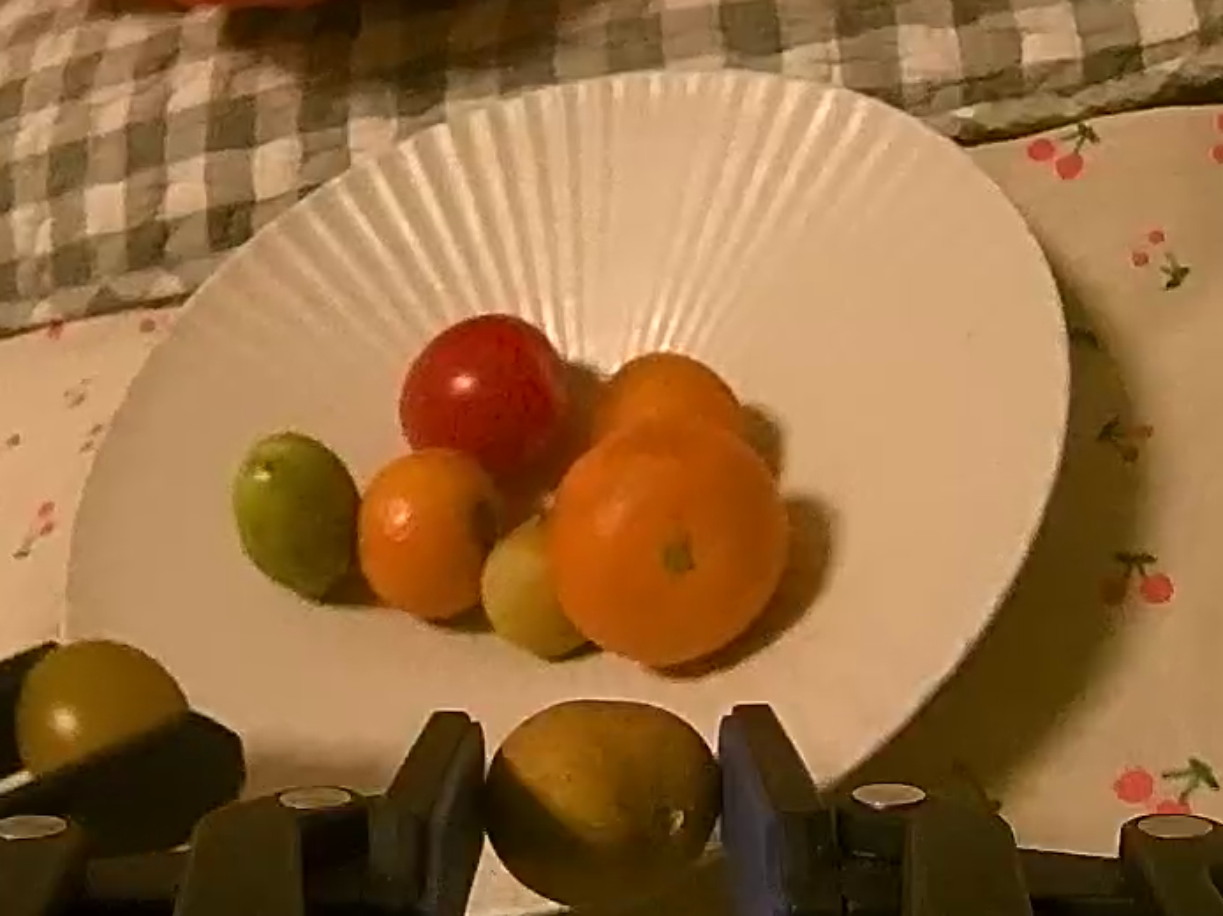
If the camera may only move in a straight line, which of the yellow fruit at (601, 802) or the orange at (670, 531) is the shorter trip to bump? the yellow fruit
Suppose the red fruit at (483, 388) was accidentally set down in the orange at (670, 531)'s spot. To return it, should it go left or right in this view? left
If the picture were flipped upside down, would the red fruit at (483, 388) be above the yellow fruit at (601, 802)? no
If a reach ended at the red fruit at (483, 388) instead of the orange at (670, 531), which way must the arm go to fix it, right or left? right
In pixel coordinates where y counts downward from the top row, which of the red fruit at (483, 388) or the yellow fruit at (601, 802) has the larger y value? the yellow fruit
